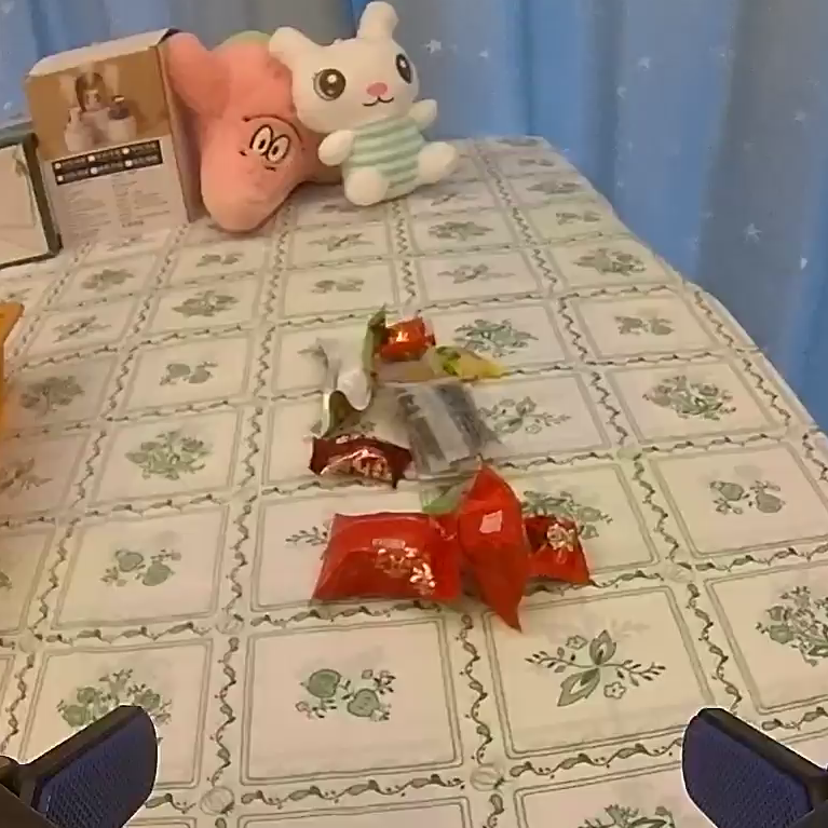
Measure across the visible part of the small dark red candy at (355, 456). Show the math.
Actual size ~ 5.1 cm
Endpoints: (312, 450), (410, 464)
Size in pixels = sqrt((410 - 312)**2 + (464 - 450)**2) = 99 px
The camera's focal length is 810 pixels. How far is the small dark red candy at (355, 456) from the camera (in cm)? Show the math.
Distance = focal length * actual size / size in pixels = 810 * 5.1 / 99 = 41.7 cm
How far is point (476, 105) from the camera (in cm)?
83.9
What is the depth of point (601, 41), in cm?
81.2
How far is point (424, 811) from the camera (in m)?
0.281
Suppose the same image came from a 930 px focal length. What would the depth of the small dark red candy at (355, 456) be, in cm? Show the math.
Distance = focal length * actual size / size in pixels = 930 * 5.1 / 99 = 47.9 cm
